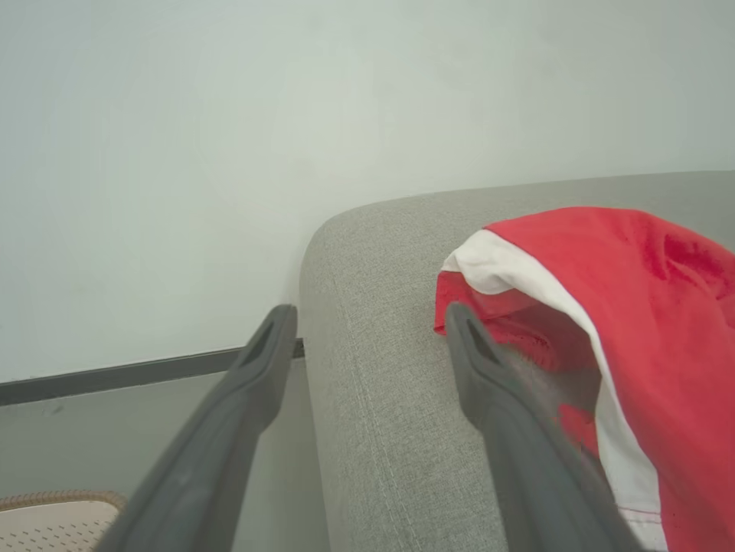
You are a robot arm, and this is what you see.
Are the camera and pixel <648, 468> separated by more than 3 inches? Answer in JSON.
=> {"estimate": true}
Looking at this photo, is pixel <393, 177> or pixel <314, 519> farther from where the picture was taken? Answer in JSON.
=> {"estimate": "pixel <393, 177>"}
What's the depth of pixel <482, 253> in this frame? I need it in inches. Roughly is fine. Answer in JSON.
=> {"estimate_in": 8}
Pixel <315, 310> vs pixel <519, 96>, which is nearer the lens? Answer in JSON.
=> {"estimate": "pixel <315, 310>"}
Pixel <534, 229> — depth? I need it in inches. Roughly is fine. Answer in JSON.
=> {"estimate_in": 8}
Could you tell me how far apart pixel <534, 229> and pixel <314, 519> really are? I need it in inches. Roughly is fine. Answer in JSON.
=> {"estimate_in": 19}
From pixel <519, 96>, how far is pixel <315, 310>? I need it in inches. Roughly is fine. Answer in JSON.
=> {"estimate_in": 16}
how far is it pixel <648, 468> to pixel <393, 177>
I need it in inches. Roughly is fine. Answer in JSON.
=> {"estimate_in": 19}
